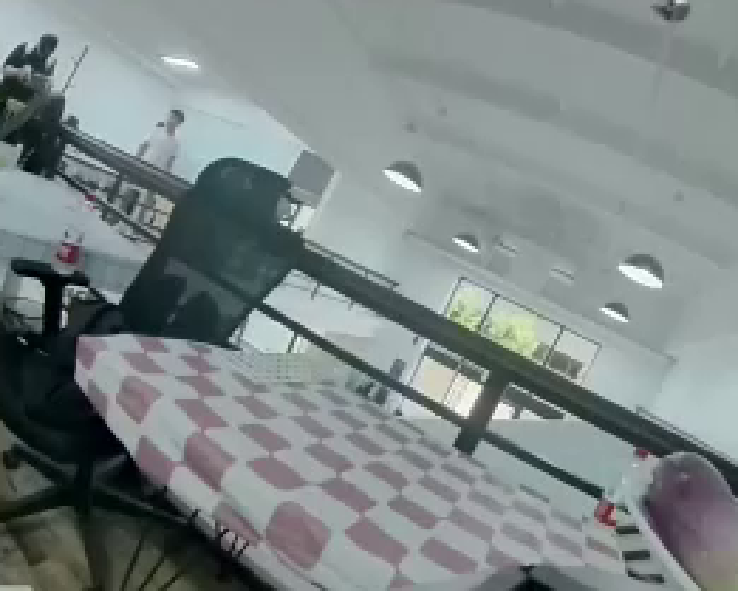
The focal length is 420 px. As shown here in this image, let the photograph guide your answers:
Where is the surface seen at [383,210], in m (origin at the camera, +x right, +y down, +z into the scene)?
(0.202, -1.385, 7.163)

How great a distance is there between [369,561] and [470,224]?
6.415 meters

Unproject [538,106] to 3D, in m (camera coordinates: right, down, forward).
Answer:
(1.783, -2.225, 4.497)

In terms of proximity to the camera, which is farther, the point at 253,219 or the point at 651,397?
the point at 651,397

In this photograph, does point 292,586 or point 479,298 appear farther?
point 479,298

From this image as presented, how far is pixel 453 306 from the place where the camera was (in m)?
6.350

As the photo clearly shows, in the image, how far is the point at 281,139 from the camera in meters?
6.915

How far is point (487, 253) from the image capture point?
6406 millimetres

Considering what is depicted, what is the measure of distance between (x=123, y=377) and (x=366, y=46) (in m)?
5.646

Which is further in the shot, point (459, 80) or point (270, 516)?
point (459, 80)

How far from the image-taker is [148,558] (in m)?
1.249

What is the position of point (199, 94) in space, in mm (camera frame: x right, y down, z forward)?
(-2670, -3039, 6615)

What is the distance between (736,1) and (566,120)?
2.269m

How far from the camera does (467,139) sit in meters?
5.716

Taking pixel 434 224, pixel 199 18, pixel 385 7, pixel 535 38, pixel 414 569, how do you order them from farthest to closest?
pixel 434 224
pixel 199 18
pixel 385 7
pixel 535 38
pixel 414 569

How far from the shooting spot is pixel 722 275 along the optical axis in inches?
168.65

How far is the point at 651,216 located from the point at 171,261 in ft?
17.059

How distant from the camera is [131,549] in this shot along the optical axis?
1.224 metres

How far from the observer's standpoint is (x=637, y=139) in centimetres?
391.2

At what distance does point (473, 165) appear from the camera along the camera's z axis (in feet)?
19.267

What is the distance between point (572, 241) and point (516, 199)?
3.351 ft

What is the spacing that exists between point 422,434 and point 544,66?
4.329 m

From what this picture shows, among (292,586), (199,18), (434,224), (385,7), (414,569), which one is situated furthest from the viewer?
(434,224)
